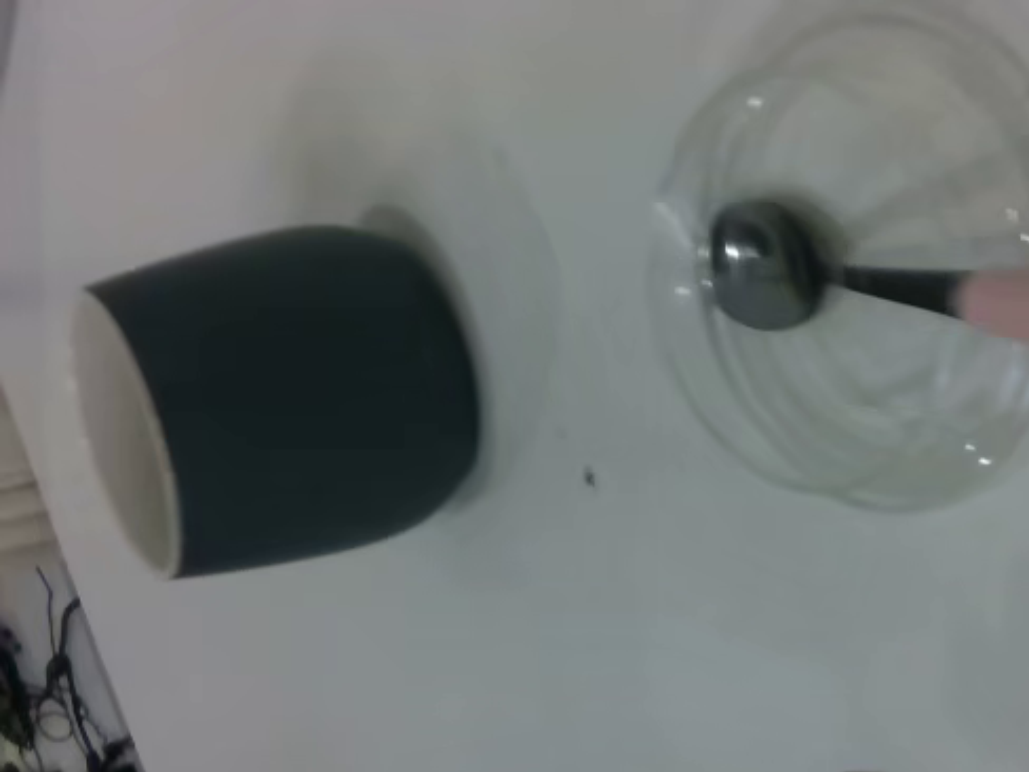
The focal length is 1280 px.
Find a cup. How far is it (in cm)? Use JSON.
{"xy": [279, 389], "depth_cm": 32.7}
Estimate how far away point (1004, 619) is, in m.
0.237
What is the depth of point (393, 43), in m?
0.351
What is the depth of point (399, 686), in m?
0.479
